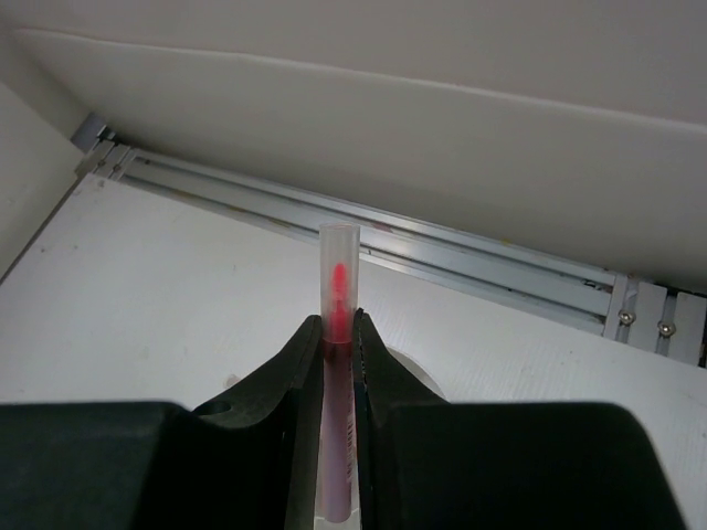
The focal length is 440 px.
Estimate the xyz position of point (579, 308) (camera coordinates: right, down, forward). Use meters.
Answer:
(0.194, 0.035, 0.376)

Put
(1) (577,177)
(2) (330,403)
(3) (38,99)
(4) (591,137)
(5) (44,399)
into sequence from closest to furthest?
(2) (330,403), (4) (591,137), (1) (577,177), (5) (44,399), (3) (38,99)

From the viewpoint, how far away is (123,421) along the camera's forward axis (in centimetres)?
3.3

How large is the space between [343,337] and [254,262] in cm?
31.7

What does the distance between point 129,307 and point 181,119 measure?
8.42 inches

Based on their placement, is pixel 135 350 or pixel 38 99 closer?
pixel 135 350

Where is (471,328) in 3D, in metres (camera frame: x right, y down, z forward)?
(0.097, 0.051, 0.368)

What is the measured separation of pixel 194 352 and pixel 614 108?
0.385 meters

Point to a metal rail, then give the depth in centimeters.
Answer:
[464,248], 42.8 centimeters

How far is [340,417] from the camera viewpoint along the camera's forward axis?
14.7cm

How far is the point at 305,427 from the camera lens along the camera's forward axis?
89 millimetres

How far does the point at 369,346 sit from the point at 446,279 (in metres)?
0.313

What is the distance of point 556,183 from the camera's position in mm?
337

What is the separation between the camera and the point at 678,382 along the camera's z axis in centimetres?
31.8

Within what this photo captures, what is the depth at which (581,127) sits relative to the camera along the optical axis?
0.285 meters

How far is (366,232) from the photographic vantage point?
452mm

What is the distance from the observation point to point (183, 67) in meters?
0.401

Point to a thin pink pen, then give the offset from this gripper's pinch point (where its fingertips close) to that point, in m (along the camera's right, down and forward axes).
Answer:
[337, 275], offset (-0.001, -0.017, -0.011)

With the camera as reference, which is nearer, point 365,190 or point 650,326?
point 650,326
